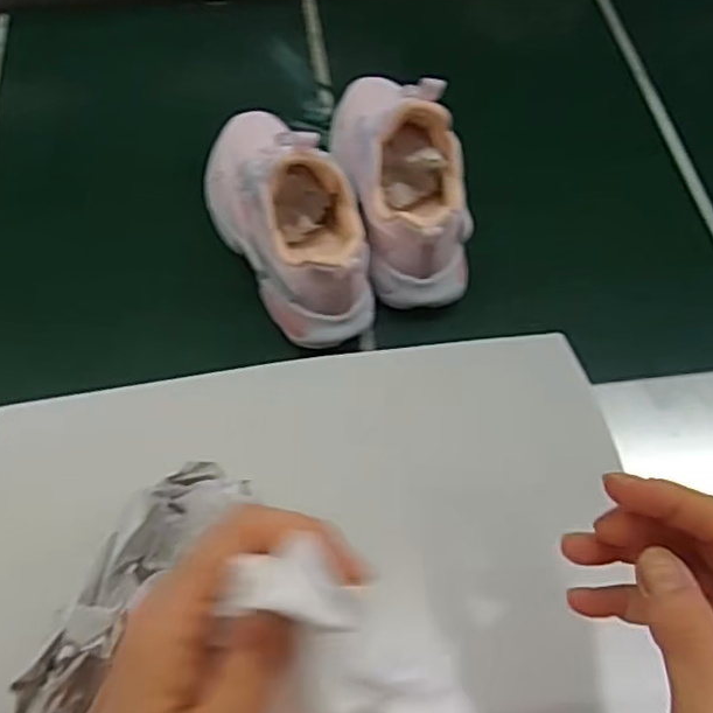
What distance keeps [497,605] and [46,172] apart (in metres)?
0.51

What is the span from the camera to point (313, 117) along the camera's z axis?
0.67m

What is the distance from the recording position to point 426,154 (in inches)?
21.51

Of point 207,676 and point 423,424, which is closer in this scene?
point 207,676

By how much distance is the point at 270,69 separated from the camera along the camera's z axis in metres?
0.69

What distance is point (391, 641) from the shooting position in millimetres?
383

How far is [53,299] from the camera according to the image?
0.63 m

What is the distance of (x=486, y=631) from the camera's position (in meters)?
0.38

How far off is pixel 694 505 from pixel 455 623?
0.544 feet

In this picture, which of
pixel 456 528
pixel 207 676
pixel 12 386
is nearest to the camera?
pixel 207 676

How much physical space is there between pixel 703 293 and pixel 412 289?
0.26 metres

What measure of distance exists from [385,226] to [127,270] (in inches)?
10.13

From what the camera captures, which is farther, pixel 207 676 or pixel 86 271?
pixel 86 271

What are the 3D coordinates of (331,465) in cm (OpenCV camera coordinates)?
(-1.4, 6.0, 41.8)

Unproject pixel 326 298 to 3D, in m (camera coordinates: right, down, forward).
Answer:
(-0.021, -0.040, 0.504)

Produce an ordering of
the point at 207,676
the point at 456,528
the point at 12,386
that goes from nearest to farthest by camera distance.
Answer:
the point at 207,676 < the point at 456,528 < the point at 12,386

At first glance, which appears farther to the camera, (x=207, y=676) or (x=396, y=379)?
(x=396, y=379)

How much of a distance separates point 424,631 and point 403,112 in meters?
0.34

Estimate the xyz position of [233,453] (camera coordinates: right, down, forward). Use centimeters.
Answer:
(-7.0, 5.5, 42.2)

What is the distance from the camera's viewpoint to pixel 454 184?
0.55 m

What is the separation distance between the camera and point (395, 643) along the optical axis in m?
0.38

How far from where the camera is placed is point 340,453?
0.42 m

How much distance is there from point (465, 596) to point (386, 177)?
0.32 meters
